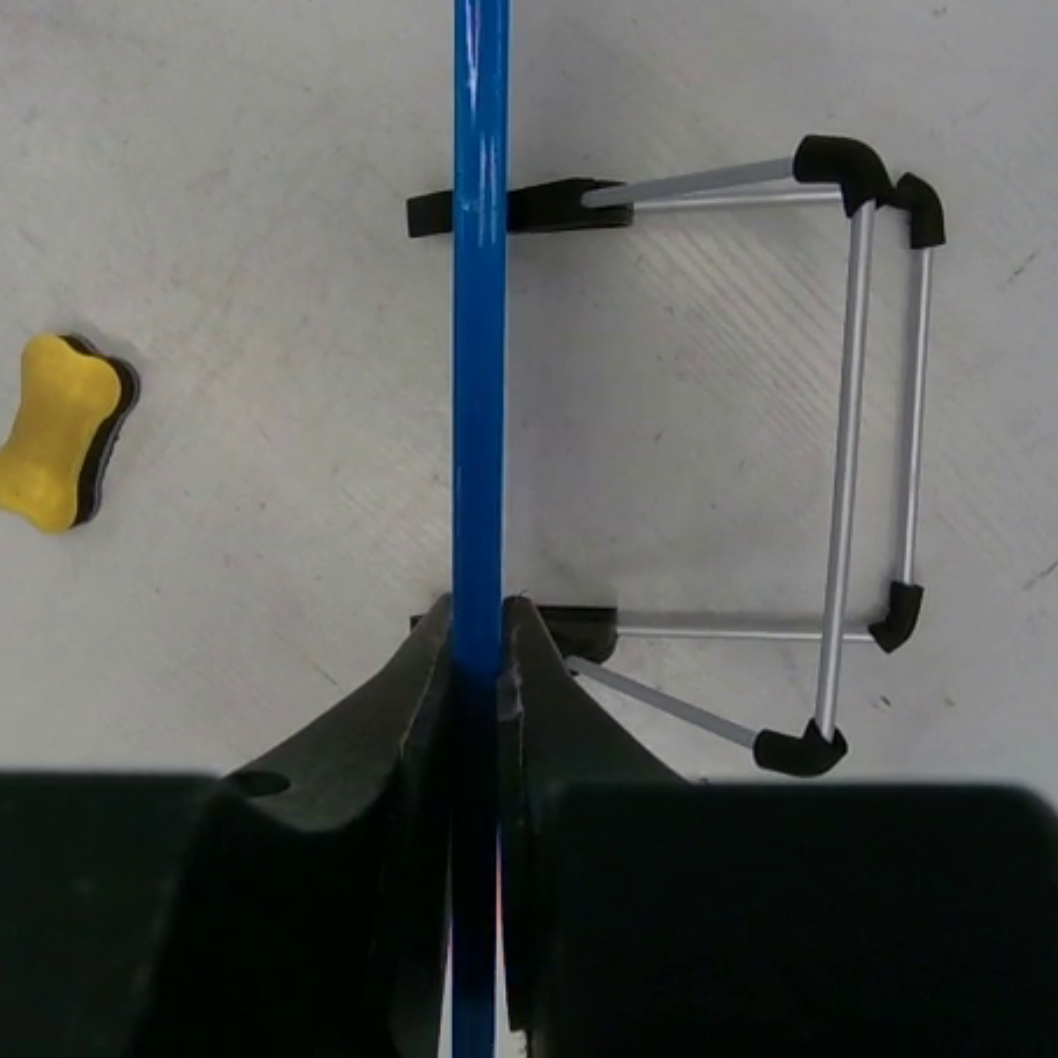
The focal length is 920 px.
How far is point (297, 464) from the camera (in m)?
0.34
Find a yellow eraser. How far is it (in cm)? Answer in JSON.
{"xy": [45, 474], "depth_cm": 34.0}
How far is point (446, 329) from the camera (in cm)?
32.7
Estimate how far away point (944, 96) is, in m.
0.29
